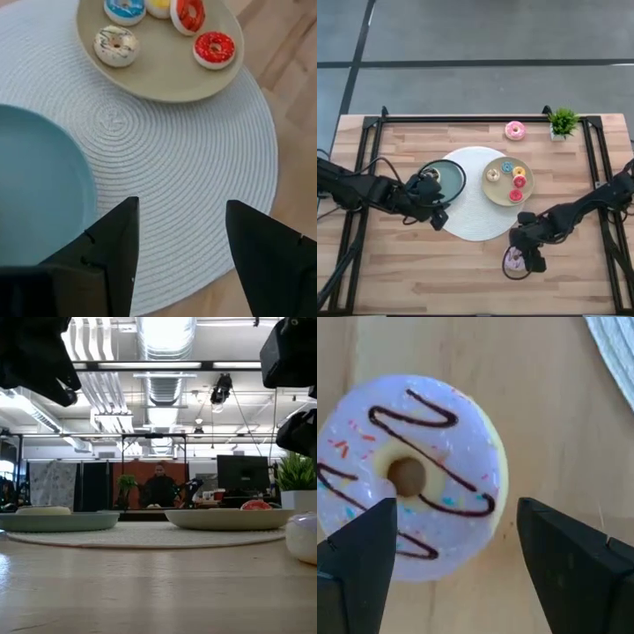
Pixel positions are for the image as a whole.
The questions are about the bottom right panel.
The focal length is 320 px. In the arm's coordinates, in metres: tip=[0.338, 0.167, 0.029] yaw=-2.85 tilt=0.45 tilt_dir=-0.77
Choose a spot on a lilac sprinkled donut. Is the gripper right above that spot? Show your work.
Lilac sprinkled donut: at (405, 477)
Going straight down, the gripper lands at: (467, 514)
Offset right in the image ≈ -0.025 m
Offset up in the image ≈ 0.013 m
Image right, in the arm's axes = (cos(yaw), sin(yaw)) = (cos(-2.85), sin(-2.85)) = (-0.958, -0.287)
Image up, in the arm's axes = (-sin(yaw), cos(yaw)) = (0.287, -0.958)
Move = offset right · image right + offset up · image up = -0.025 · (-0.958, -0.287) + 0.013 · (0.287, -0.958) = (0.028, -0.005) m
Goal = tip + move = (0.338, 0.167) + (0.028, -0.005) = (0.366, 0.162) m
Distance to move = √(0.028² + (-0.005)²) = 0.028 m
Lined up (within 0.02 m)? 0.028 ≥ 0.02, so no
